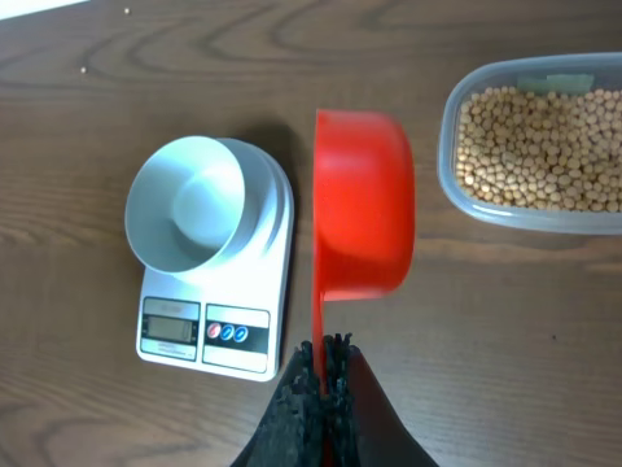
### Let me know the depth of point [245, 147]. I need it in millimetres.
394 mm.

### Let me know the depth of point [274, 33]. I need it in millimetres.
463 mm.

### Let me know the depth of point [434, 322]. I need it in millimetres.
343 mm.

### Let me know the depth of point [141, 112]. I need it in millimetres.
508 mm.

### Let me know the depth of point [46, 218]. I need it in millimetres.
526 mm.

